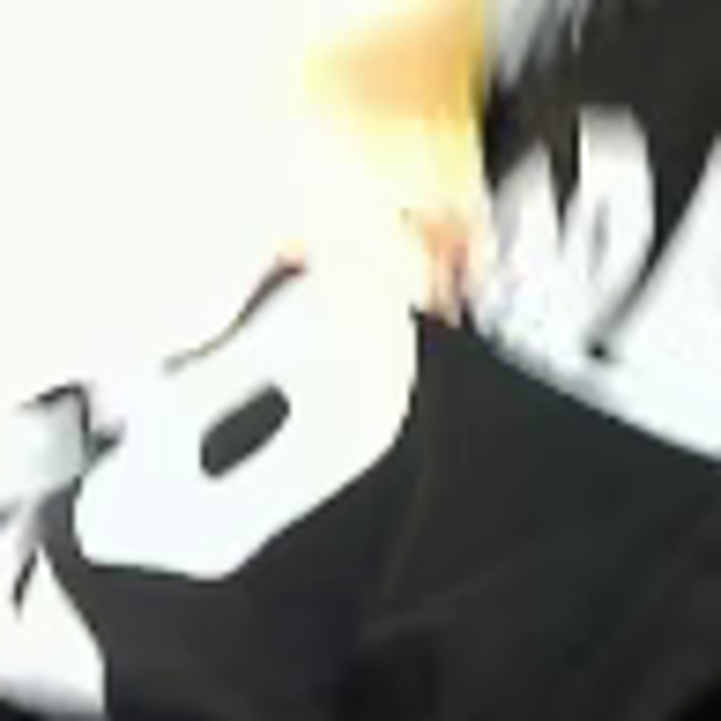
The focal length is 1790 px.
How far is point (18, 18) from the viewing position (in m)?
0.53

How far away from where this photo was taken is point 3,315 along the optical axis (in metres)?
0.50

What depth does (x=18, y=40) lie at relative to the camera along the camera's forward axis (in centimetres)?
52.4

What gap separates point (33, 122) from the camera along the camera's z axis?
1.693 feet
